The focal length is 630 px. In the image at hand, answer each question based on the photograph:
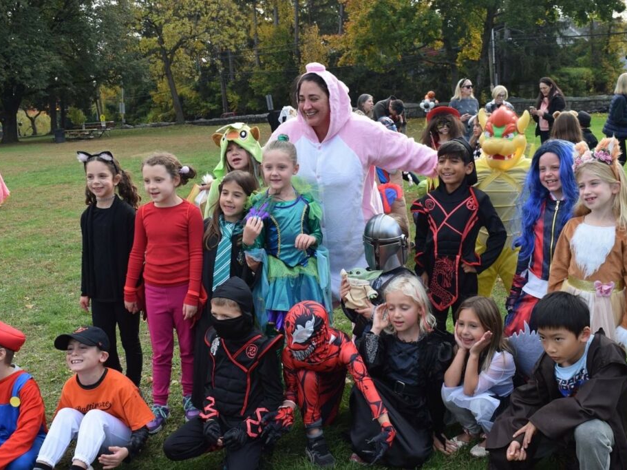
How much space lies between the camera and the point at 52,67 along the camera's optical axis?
33500 mm

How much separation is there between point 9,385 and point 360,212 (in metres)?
2.39

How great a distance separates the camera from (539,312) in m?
3.14

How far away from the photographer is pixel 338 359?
3.68m

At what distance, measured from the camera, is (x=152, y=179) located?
13.0ft

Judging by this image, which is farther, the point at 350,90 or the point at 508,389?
the point at 350,90

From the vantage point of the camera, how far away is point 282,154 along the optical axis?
3.78 metres

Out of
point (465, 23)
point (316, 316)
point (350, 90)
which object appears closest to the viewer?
point (316, 316)

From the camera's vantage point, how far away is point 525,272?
405cm

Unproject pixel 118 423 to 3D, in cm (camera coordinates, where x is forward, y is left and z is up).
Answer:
(364, 114, -110)

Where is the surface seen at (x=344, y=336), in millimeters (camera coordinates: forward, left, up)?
(3759, -185, -604)

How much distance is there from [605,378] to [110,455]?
2626 mm

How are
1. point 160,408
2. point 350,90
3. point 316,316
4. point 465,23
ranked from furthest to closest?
1. point 350,90
2. point 465,23
3. point 160,408
4. point 316,316

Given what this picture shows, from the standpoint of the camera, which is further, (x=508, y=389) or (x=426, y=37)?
(x=426, y=37)

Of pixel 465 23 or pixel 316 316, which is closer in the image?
pixel 316 316

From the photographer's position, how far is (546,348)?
315 cm

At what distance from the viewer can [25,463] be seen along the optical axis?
3.49 m

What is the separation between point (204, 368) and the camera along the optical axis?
4.03m

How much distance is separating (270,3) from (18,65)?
59.2 ft

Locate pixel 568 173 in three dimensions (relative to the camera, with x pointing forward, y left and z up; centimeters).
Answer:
(389, -157, 38)

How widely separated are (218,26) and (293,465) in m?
39.7

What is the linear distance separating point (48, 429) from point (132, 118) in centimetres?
4980

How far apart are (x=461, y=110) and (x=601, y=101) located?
66.3 feet
